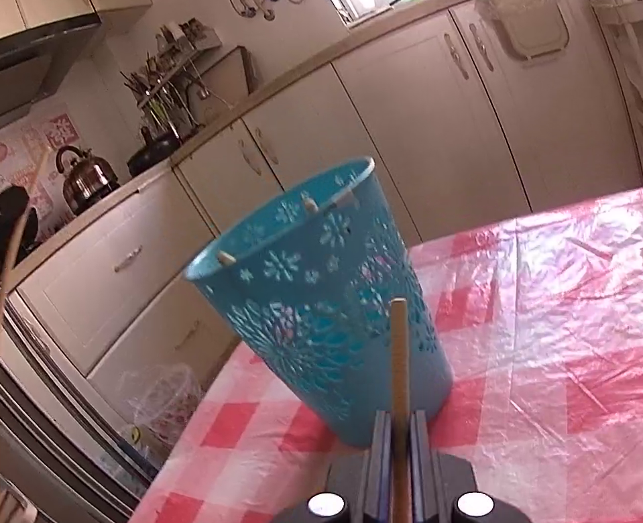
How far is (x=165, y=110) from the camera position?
1798 mm

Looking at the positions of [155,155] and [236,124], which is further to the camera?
[155,155]

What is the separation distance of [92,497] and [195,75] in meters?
1.719

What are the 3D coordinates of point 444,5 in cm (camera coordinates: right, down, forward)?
(27.6, -68.5, 89.7)

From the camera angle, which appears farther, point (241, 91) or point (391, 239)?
point (241, 91)

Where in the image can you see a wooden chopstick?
(399, 357)

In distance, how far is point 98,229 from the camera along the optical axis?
3.855ft

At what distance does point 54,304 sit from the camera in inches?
39.36

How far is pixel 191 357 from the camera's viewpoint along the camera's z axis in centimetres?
133.9

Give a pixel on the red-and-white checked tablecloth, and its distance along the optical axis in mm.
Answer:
[637, 357], 183 mm

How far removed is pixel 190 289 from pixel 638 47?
4.851 feet

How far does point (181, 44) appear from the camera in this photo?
1635mm

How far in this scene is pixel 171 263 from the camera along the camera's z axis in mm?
1392

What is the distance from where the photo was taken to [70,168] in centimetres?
140.9

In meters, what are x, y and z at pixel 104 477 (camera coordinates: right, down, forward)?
(-0.375, 0.325, 0.540)

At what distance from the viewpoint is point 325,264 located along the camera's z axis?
7.64 inches

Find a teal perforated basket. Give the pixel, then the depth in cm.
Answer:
(328,303), 20.1 cm

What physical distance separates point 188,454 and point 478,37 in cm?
107.8

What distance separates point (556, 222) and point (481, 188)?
2.730 ft

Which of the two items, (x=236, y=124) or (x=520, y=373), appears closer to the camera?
(x=520, y=373)
